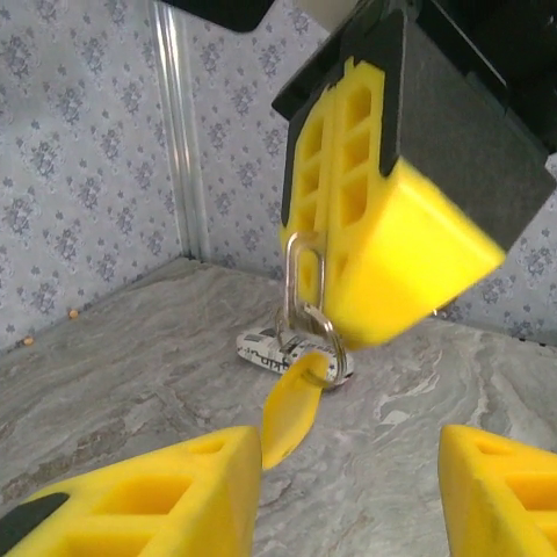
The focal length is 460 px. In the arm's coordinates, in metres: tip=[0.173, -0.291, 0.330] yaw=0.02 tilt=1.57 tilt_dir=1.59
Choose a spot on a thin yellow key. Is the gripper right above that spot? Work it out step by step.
Thin yellow key: at (289, 409)
Going straight down, the gripper lands: below the image
Gap right in the image: about -0.016 m
Gap up in the image: about 0.033 m
Image right, in the arm's axes = (cos(yaw), sin(yaw)) = (cos(0.02), sin(0.02)) = (1.000, 0.020)
Image up, in the arm's axes = (-sin(yaw), cos(yaw)) = (-0.020, 1.000)
Move = gap right * image right + gap up * image up = -0.016 * (1.000, 0.020) + 0.033 * (-0.020, 1.000) = (-0.017, 0.033) m
Goal = tip + move = (0.173, -0.291) + (-0.017, 0.033) = (0.156, -0.258) m
Distance to move = sqrt((-0.017)^2 + 0.033^2) = 0.037 m
Lined up (within 0.02 m)? 0.037 >= 0.02, so no
